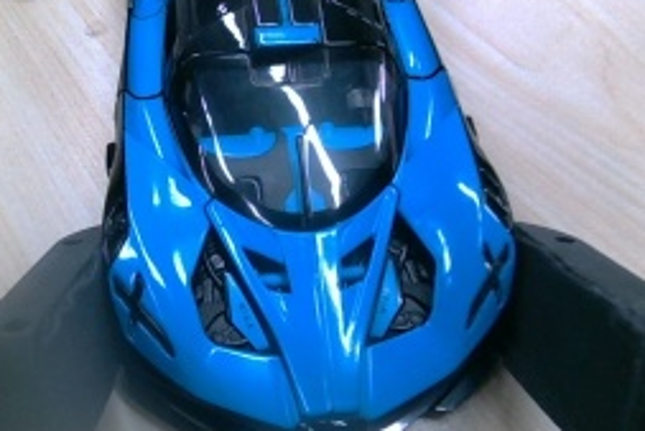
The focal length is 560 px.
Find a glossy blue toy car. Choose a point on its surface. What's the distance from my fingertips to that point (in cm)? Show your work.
Where the fingertips would meet: pixel (305, 258), depth ~ 11.2 cm
Glossy blue toy car: pixel (309, 243), depth ~ 8.8 cm
Ahead = object depth - fingertip depth = 8.8 - 11.2 = -2.4 cm
Right of the fingertips ~ -0.1 cm
Down from the fingertips ~ -0.4 cm
Distance = sqrt(ahead**2 + right**2 + down**2) = sqrt((-2.4)**2 + (-0.1)**2 + (-0.4)**2) = 2.4 cm
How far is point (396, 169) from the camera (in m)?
0.095
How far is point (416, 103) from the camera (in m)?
0.100
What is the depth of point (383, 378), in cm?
8.3
